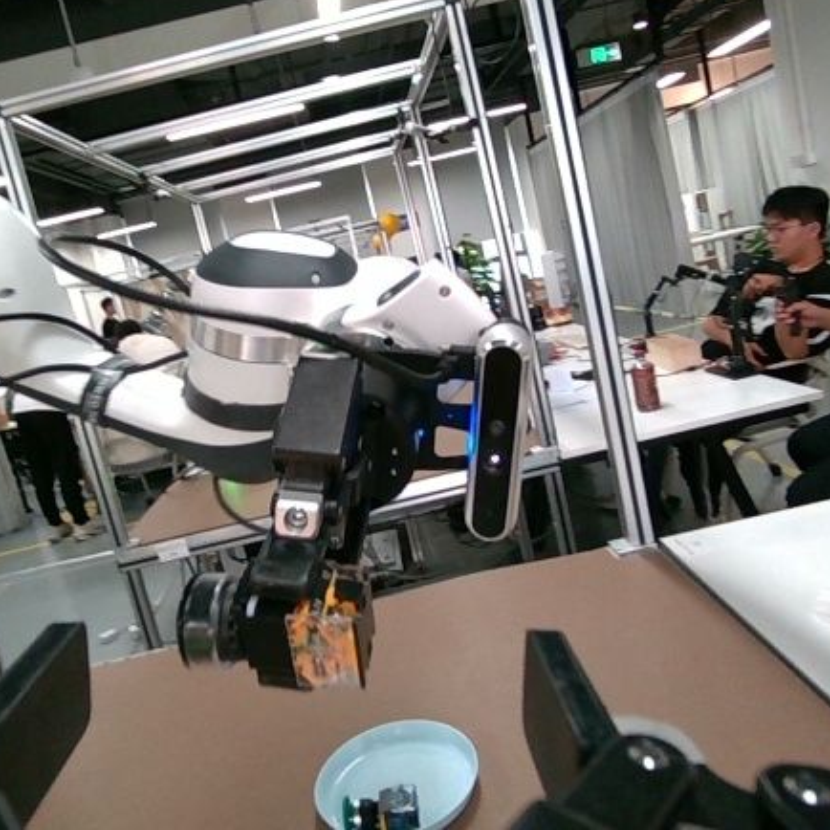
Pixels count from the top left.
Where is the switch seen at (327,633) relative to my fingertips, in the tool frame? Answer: 0.005 m left, 0.102 m down and 0.214 m forward
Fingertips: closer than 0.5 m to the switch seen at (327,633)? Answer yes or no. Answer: Yes
